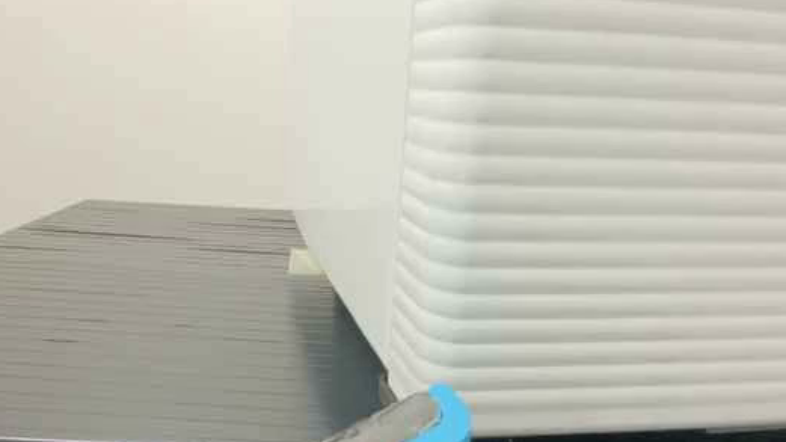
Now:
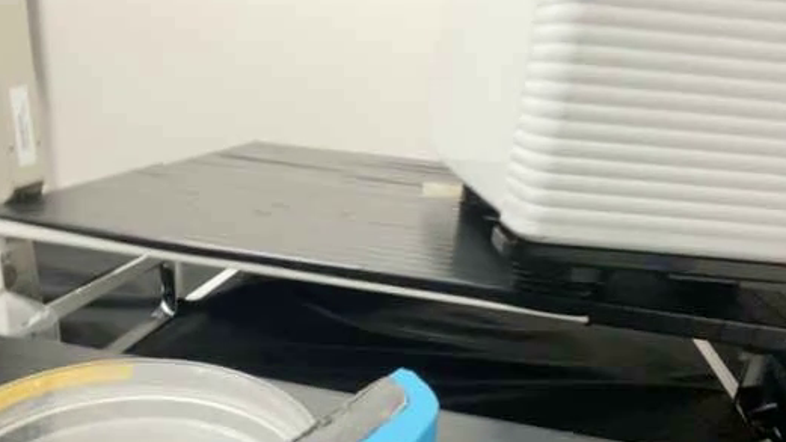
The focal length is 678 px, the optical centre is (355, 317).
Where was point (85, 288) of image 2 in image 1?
out of view
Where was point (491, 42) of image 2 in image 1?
[351, 116]
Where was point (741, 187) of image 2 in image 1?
[728, 341]
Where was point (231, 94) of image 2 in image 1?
[53, 143]
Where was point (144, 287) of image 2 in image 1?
out of view
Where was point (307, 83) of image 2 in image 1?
[143, 127]
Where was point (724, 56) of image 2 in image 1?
[701, 165]
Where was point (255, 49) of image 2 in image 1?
[77, 90]
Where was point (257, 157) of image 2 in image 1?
[81, 229]
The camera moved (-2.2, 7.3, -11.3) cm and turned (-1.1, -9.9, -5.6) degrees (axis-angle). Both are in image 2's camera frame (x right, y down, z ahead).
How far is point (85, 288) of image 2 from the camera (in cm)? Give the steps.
Same point in image 1: out of view, so can't triangulate
Depth ≈ 57.8 cm
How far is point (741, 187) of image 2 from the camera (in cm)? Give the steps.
Same point in image 1: (728, 341)
Lens distortion: small
With the camera's turn undone = (728, 341) rotated by (1.1, 9.9, 5.6) degrees = (894, 377)
Parallax in y = 377 − 187 = 190 px
Pixels from centre = 377 − 317 = 60 px
Depth = (focal length × move down − pixels from centre × move ahead) / parallax = (678 × 7.3 − 60 × (-11.3)) / 190 = (4949.4 − (-678)) / 190 = 5627.4 / 190 = 29.6 cm
